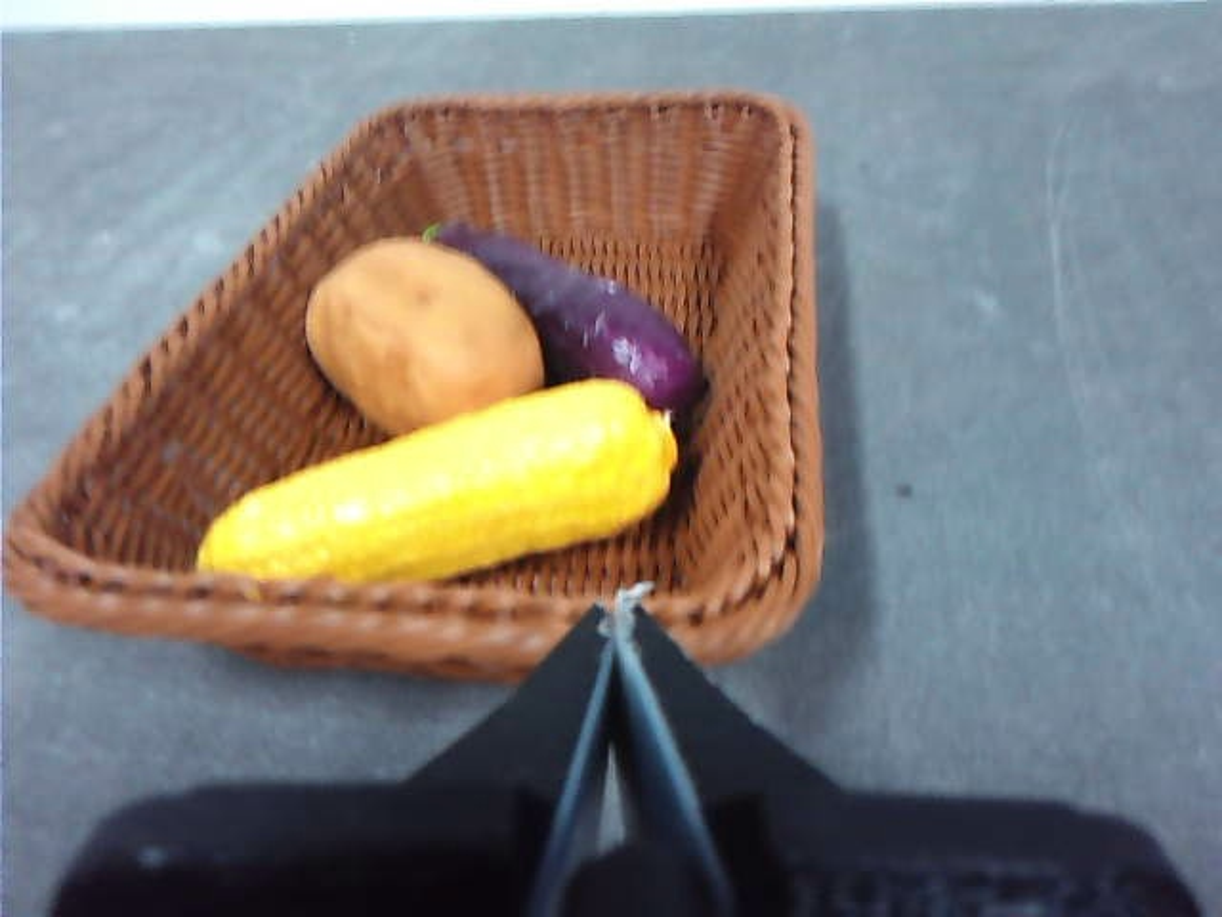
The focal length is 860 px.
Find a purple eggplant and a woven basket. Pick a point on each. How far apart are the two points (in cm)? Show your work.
Purple eggplant: at (583, 316), depth ≈ 27.4 cm
Woven basket: at (783, 365), depth ≈ 23.0 cm
Difference in the image plane ≈ 5.9 cm
Depth difference = 27.4 − 23.0 = 4.4 cm
Distance = √(difference in the image plane² + depth difference²) = √(5.9² + 4.4²) = 7.4 cm
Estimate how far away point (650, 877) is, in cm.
8.5
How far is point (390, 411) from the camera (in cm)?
25.8
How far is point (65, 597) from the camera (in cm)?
18.5
